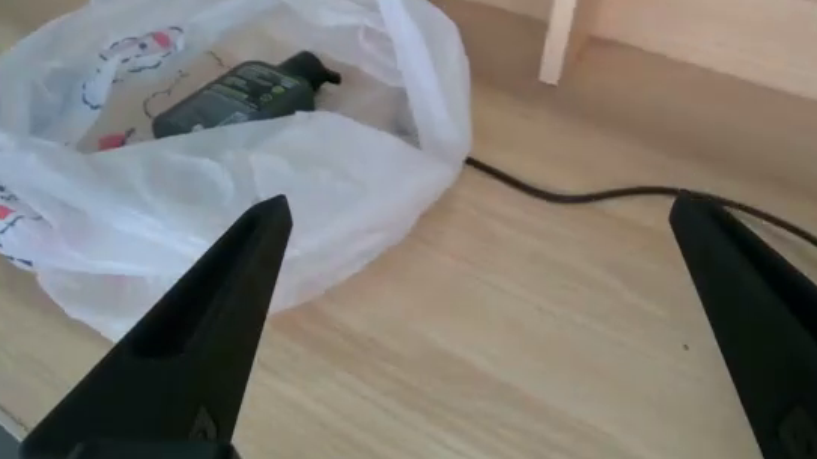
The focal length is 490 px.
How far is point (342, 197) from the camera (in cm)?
25.0
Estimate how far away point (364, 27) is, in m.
0.383
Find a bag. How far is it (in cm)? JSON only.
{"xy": [104, 205], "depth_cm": 23.7}
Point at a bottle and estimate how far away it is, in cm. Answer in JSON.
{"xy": [261, 92], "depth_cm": 34.0}
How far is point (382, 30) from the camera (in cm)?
37.5
